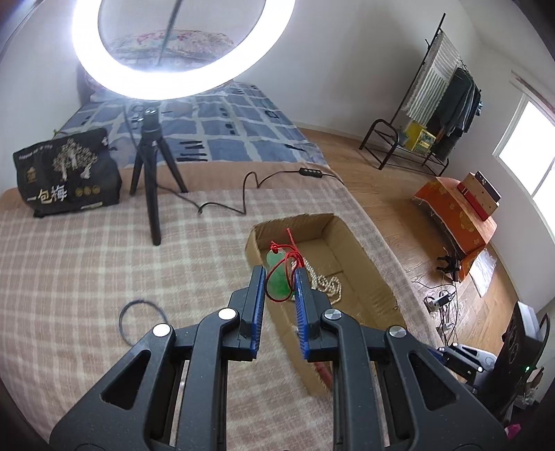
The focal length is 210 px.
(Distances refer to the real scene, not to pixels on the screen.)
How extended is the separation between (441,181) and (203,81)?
68.04 inches

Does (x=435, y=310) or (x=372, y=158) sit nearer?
(x=435, y=310)

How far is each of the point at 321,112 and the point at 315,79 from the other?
0.323 m

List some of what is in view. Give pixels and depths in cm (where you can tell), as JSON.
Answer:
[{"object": "black tripod", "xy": [149, 180], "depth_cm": 26.7}, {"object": "cardboard box", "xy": [350, 263], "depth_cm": 35.7}, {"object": "black bag", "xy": [66, 173]}, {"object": "green jade pendant", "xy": [278, 283]}, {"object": "red cord", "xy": [290, 258]}]

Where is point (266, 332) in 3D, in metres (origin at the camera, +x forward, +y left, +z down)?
(0.263, 0.015, 0.154)

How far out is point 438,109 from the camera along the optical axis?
147.3 cm

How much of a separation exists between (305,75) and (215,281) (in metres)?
1.632

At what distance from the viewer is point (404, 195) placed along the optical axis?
1518mm

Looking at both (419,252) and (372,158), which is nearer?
(419,252)

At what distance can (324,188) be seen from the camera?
1.793 ft

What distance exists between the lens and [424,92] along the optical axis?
128.4 cm

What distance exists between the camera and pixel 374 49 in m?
1.263

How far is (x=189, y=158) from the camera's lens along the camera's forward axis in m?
0.496

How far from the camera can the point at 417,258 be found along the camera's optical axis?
1.022 meters

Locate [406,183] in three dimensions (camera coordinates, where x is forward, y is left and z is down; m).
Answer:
(1.721, -1.190, -0.336)

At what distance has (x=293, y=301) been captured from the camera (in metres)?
0.304

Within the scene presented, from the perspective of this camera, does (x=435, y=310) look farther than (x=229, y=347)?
Yes

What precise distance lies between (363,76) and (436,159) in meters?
1.483
